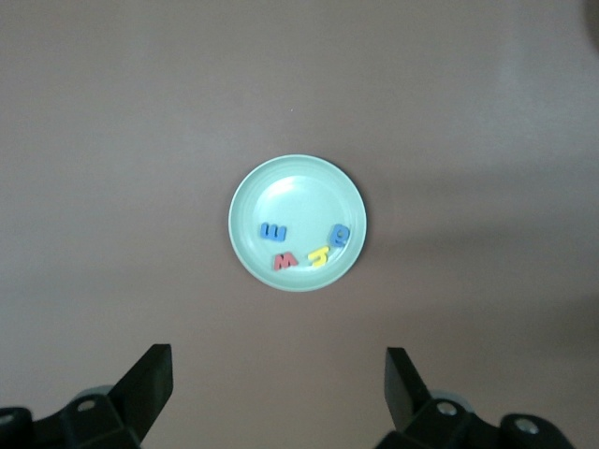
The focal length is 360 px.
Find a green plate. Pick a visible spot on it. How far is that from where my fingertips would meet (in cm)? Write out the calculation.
Where the fingertips would meet: at (279, 365), depth ≈ 16.4 cm
Green plate: at (296, 212), depth ≈ 54.2 cm
Ahead = object depth - fingertip depth = 54.2 - 16.4 = 37.8 cm
Right of the fingertips ≈ 0.1 cm
Down from the fingertips ≈ -8.6 cm
Total distance = √(ahead² + right² + down²) = √(37.8² + 0.1² + (-8.6)²) = 38.8 cm
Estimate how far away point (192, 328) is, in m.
0.591
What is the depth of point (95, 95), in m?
0.538
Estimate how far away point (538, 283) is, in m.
0.540
